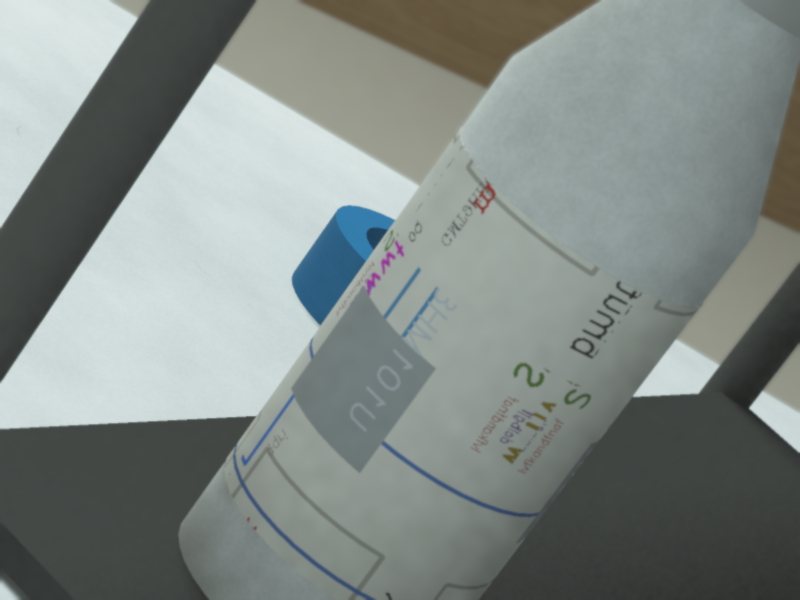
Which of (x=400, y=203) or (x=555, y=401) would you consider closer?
(x=555, y=401)

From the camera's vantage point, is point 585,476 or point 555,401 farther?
point 585,476

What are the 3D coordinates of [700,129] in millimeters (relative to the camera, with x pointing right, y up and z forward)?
(47, 27, 432)

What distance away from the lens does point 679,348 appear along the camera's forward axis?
800mm

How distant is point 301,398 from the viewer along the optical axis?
45.9cm

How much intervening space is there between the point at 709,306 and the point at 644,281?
3.368 m

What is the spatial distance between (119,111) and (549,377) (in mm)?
81

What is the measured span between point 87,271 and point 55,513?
0.125 m

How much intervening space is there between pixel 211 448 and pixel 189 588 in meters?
0.058

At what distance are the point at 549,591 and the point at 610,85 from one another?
15.7cm

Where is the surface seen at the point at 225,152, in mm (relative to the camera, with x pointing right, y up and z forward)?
(-44, 38, 698)

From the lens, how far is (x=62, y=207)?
430 mm

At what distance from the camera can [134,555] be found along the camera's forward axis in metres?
0.461

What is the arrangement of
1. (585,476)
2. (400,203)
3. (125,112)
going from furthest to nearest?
(400,203)
(585,476)
(125,112)

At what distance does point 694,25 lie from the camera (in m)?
0.433

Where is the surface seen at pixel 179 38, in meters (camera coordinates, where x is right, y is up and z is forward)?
(-0.034, 0.040, 0.420)

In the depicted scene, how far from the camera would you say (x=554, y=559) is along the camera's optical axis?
576mm

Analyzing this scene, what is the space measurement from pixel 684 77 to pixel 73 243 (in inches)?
3.93

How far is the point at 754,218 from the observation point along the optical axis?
1.467 ft

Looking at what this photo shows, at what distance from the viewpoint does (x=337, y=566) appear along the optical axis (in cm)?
45.4

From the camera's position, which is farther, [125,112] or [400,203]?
[400,203]

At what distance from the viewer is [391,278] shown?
0.451 meters

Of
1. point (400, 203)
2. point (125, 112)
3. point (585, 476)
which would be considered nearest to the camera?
point (125, 112)
